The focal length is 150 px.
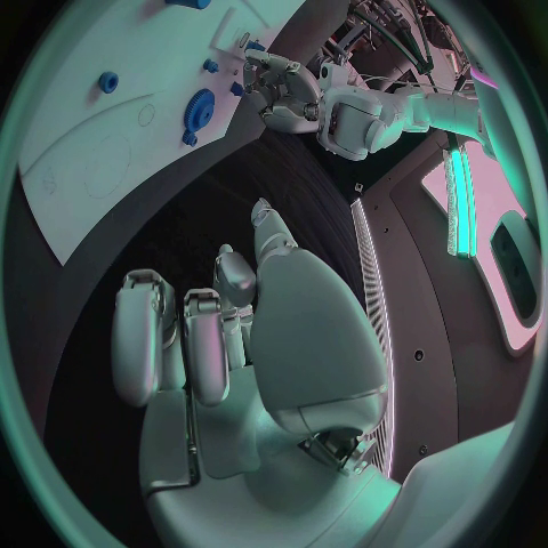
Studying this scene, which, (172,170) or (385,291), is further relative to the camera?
(385,291)

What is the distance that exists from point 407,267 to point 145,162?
2025mm

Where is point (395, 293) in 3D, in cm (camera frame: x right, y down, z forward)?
(134.1, 17.6, 130.8)

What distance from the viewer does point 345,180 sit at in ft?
7.445

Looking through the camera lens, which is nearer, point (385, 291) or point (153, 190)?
point (153, 190)

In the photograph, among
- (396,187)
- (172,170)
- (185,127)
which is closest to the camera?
(185,127)

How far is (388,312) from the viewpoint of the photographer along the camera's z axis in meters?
1.300

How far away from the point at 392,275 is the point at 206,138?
192.6cm

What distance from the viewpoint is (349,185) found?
90.38 inches

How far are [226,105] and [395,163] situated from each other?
3096 millimetres

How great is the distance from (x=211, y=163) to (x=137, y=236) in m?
0.286

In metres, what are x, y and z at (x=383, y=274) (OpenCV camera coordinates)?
(1.342, 0.012, 1.530)

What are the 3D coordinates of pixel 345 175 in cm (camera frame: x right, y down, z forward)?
(128.8, -133.2, 222.8)

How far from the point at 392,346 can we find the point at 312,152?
2.410 metres

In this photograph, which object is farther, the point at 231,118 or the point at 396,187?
the point at 396,187

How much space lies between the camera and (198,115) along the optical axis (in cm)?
17.4

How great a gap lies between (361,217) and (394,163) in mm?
1100

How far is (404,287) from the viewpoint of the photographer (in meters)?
1.239

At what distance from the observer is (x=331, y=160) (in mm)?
2153

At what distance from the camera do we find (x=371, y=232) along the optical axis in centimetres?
193.4

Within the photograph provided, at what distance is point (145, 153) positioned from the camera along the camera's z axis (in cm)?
14.5

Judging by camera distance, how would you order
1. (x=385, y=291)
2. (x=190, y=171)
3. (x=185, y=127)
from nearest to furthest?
(x=185, y=127) → (x=190, y=171) → (x=385, y=291)

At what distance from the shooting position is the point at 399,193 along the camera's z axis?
66.59 inches
